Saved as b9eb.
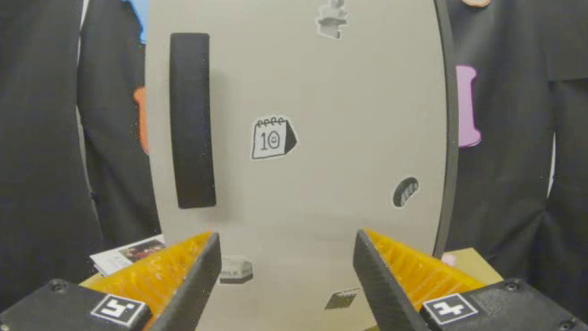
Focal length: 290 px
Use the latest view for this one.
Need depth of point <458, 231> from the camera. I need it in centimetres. 91.3 centimetres.
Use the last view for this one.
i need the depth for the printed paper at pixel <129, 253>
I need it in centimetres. 64.9 centimetres.
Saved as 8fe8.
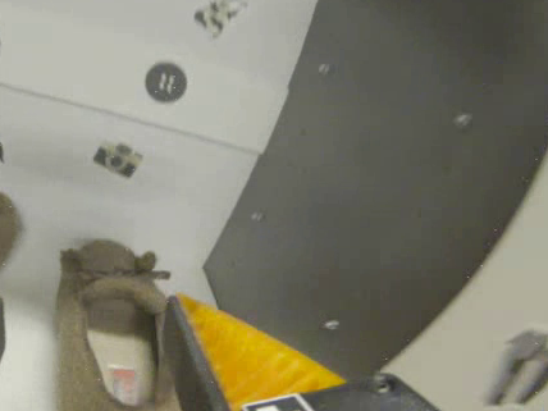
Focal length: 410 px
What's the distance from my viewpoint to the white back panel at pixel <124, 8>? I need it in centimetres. 29.0 centimetres.
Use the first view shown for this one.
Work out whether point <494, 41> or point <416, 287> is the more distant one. Point <494, 41>.
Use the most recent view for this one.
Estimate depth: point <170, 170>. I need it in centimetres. 39.5 centimetres.
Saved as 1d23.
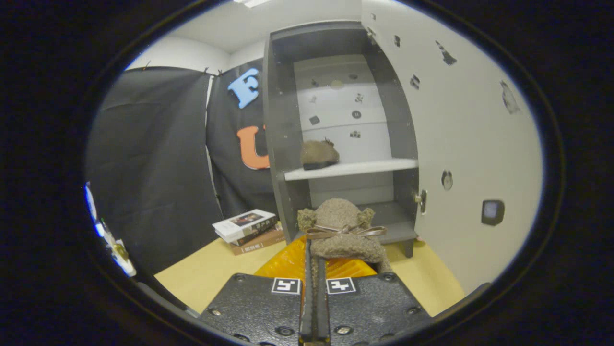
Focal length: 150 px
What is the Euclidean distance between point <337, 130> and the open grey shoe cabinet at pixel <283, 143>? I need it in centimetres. 27.7 centimetres.
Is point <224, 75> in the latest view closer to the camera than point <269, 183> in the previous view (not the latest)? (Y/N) N.
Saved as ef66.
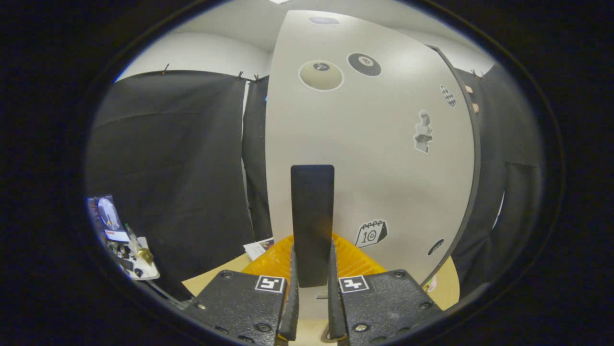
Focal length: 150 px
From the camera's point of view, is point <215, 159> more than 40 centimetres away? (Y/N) Y.
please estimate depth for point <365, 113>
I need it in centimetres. 13.2 centimetres.
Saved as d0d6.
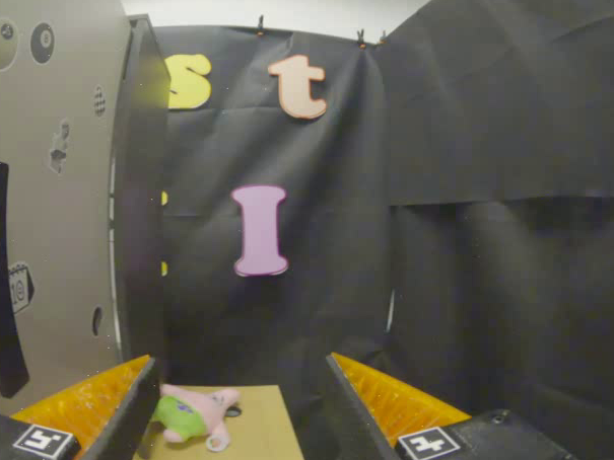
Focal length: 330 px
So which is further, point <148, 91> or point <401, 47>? Point <401, 47>.
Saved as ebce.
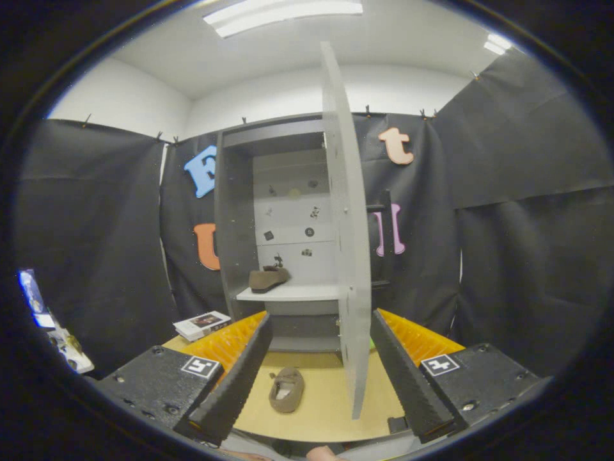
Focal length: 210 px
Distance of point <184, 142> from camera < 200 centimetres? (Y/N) Y.
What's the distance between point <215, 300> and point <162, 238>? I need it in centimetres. 43.7 centimetres.
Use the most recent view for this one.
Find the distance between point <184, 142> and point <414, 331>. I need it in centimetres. 122.3 centimetres.
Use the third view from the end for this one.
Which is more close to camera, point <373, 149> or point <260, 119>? Point <373, 149>.
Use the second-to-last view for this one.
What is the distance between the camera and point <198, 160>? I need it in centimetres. 90.6 centimetres.
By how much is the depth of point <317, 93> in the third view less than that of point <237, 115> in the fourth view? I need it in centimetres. 24.3 centimetres.
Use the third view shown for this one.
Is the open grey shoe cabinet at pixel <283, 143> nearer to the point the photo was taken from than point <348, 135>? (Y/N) Y.
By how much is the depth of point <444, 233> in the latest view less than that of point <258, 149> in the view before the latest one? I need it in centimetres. 21.7 centimetres.
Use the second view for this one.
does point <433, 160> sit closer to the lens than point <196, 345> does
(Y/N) N.
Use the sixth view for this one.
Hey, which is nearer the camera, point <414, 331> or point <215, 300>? Point <414, 331>.
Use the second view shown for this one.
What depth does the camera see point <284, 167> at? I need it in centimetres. 38.4 centimetres.
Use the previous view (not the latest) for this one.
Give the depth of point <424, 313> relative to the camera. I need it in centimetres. 85.6 centimetres.
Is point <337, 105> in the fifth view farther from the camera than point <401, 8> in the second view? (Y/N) Y.
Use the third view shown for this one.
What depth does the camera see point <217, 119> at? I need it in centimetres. 84.1 centimetres.
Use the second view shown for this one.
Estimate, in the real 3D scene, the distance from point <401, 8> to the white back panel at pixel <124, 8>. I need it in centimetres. 22.9 centimetres.
